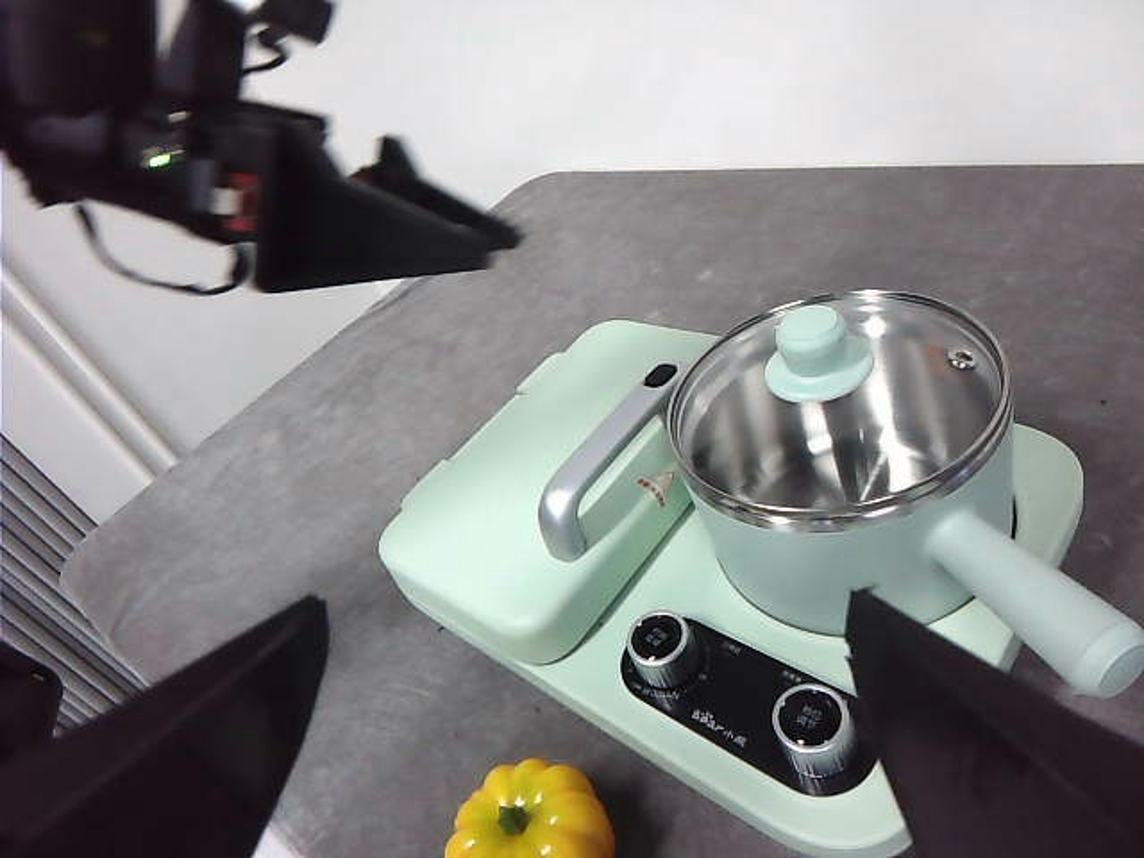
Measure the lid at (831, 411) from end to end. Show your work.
True size ≈ 15.2 cm
Opposite edges: (676, 451), (1007, 366)
Size in pixels = √((1007 − 676)² + (451 − 366)²) = 342 px
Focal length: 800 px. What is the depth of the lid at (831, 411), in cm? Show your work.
Depth = focal length × true size / size in pixels = 800 × 15.2 / 342 = 35.6 cm
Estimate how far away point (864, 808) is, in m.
0.330
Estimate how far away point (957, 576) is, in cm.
34.0
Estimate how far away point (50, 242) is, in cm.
128.5
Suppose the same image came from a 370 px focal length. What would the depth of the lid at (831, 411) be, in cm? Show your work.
Depth = focal length × true size / size in pixels = 370 × 15.2 / 342 = 16.4 cm
